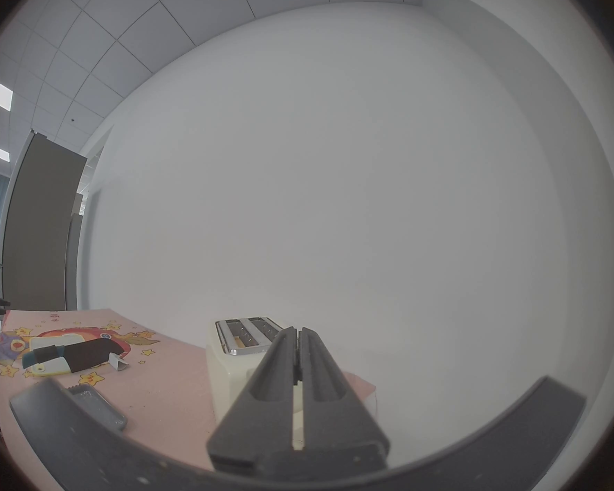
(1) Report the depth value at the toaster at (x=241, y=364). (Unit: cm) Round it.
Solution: Somewhere near 15 cm.
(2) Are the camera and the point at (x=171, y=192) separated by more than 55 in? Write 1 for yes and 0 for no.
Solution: 0
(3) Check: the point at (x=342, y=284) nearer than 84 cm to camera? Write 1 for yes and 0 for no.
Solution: 1
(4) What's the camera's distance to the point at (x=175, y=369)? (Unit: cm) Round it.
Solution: Its depth is about 32 cm.
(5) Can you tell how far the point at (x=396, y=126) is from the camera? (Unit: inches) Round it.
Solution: It's about 17 in away.
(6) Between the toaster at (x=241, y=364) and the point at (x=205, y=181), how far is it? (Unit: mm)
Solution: Somewhere around 590 mm.
